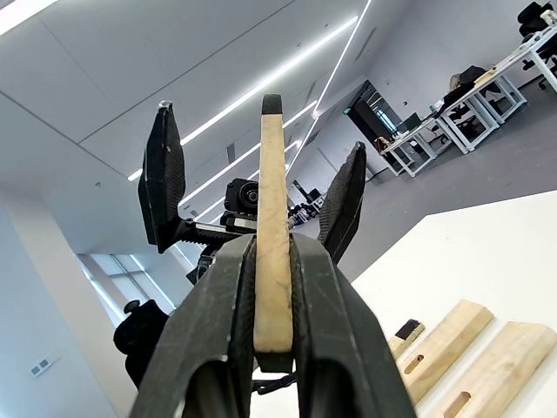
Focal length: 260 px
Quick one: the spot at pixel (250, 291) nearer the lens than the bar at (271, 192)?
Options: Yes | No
Yes
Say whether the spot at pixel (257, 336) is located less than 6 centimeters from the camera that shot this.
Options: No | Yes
No
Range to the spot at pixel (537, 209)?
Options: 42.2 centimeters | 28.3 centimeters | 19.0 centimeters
42.2 centimeters
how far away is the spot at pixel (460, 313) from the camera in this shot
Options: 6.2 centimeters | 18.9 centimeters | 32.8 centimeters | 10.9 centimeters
32.8 centimeters
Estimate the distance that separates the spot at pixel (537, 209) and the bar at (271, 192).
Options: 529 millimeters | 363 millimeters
529 millimeters
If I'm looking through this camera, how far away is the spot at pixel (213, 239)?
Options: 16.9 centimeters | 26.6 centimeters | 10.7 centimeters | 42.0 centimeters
16.9 centimeters
